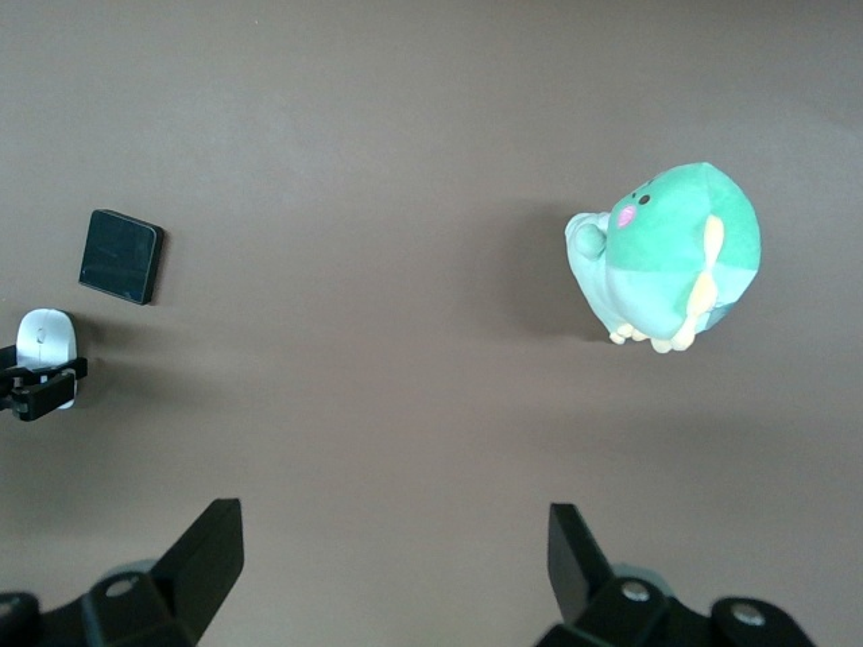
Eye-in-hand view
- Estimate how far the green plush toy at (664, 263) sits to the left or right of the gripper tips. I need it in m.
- 0.169 m to the right.
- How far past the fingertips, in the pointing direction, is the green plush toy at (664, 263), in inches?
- 7.9 in.
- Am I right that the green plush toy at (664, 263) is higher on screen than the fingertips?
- Yes.
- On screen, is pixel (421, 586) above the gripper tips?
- No.
